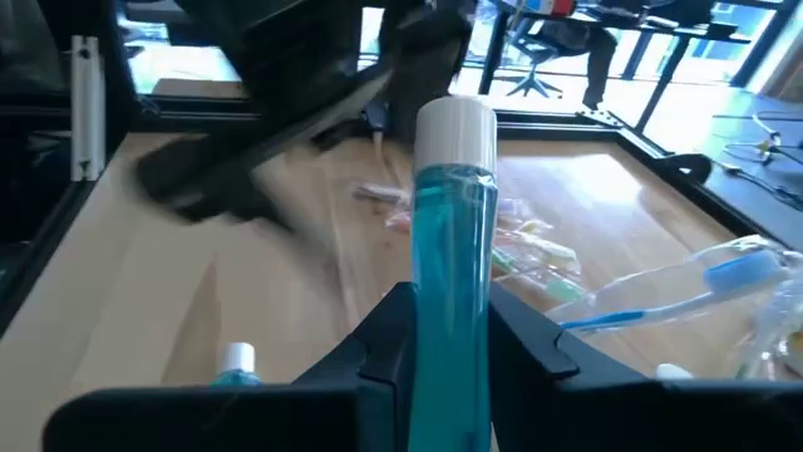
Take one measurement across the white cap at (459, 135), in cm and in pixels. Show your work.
Real span: about 2.0 cm
Edges: (415, 135), (496, 135)
Span in the image = 496 - 415 = 81 px
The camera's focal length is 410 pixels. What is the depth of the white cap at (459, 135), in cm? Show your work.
Distance from the camera = focal length * real span / span in the image = 410 * 2.0 / 81 = 10.1 cm
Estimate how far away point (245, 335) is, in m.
0.29
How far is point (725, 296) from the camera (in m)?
0.19
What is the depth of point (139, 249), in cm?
33.8
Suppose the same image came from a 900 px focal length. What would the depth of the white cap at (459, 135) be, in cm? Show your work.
Distance from the camera = focal length * real span / span in the image = 900 * 2.0 / 81 = 22.2 cm
